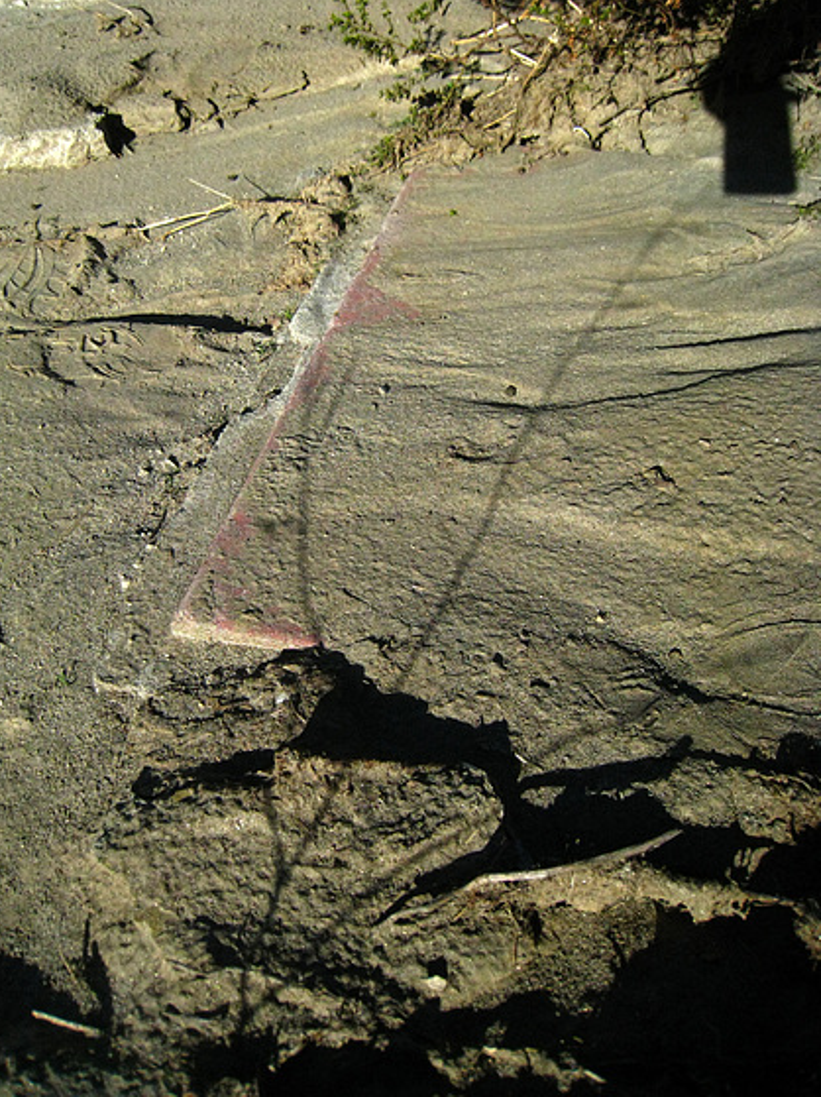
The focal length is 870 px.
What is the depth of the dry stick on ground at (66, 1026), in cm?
168.0
